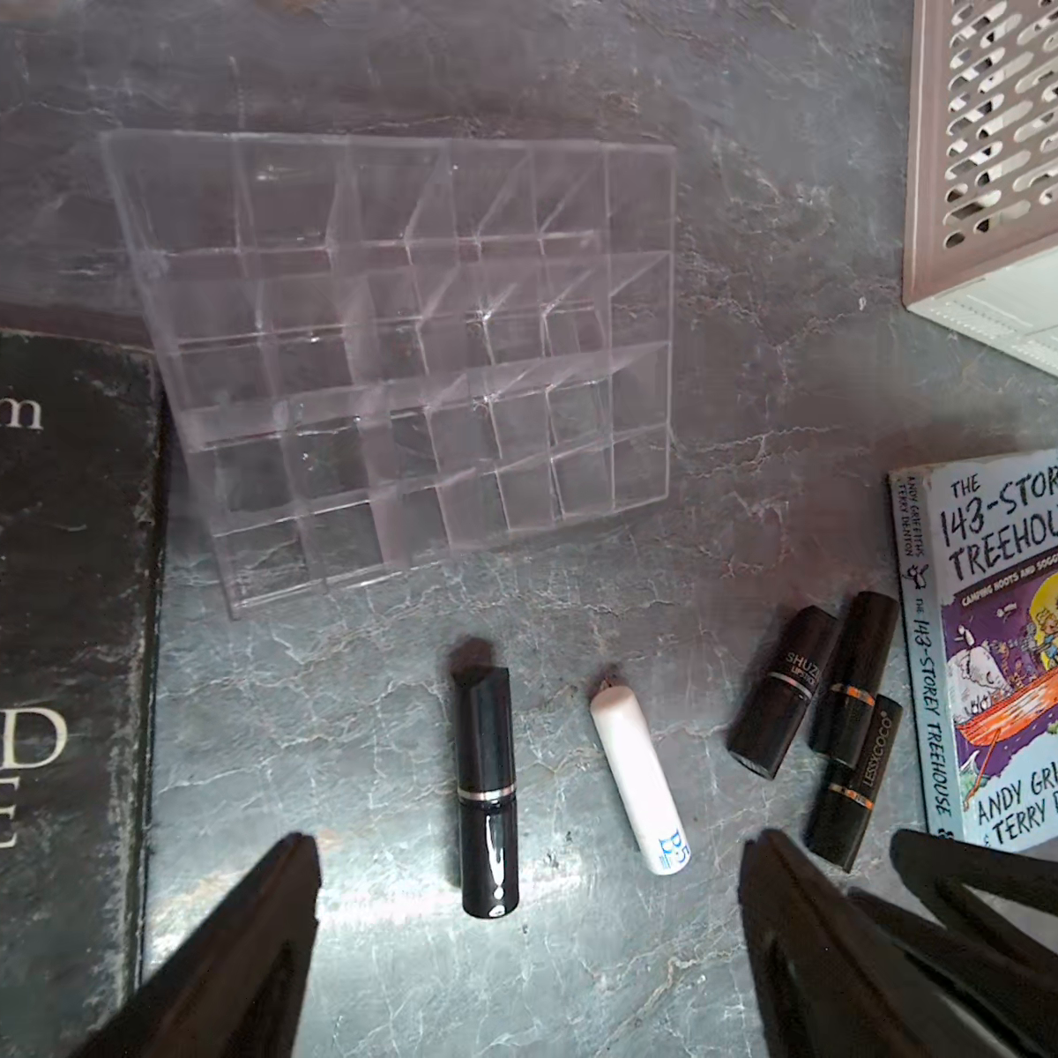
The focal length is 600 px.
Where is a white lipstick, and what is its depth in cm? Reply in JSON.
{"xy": [637, 777], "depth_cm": 23.1}
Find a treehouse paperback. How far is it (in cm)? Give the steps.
Position in the image: (1019, 642)
Edges: (991, 458), (1047, 841)
Size in the image = sqrt((1047 - 991)^2 + (841 - 458)^2) = 387 px
Real size: about 19.7 cm
Depth = focal length * real size / size in the image = 600 * 19.7 / 387 = 30.5 cm
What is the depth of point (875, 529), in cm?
31.6
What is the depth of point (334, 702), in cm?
19.8
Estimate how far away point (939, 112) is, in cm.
32.7
